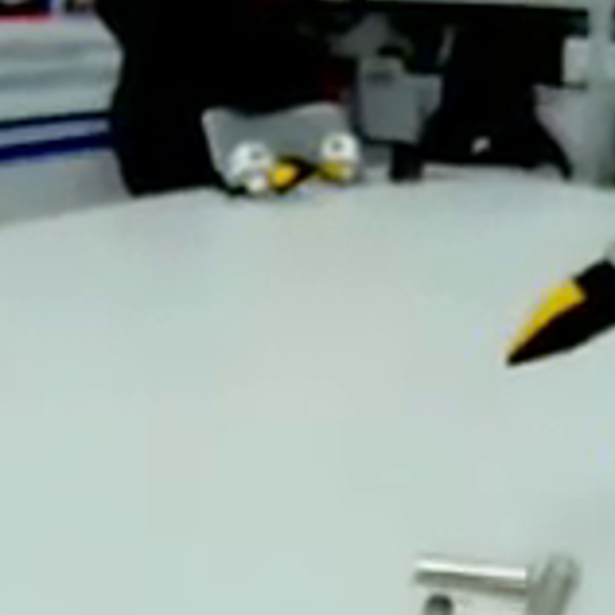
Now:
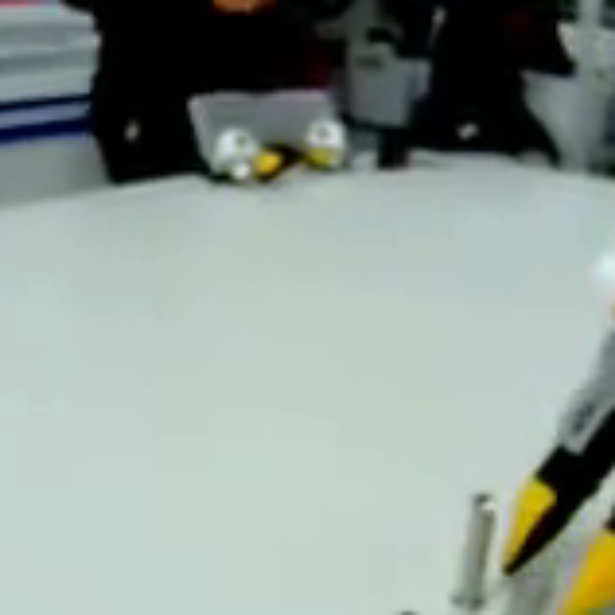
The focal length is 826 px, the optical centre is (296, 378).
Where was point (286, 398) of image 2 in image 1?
[306, 401]
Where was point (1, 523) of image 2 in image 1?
[25, 521]
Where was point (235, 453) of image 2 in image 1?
[258, 454]
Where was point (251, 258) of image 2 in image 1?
[268, 268]
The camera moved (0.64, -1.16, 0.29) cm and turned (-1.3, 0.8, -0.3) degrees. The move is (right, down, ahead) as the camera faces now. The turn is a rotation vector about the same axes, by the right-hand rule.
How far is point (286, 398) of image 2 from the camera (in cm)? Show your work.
Match in image 1: (306, 401)
Lens distortion: small
With the camera's turn undone = (306, 401) rotated by (1.3, -0.8, 0.3) degrees = (294, 382)
Disparity in y = 382 - 398 = -16 px
Pixels from centre = 382 - 378 = 4 px
Depth = (focal length · move down - pixels from centre · move ahead) / disparity = (826 · (-1.16) - 4 · 0.29) / (-16) = (-958.16 - 1.16) / (-16) = -959.32 / (-16) = 60.0 cm
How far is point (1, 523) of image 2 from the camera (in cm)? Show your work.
Match in image 1: (25, 521)
Lens distortion: too large to triangulate
Depth by eye ≈ 43.2 cm
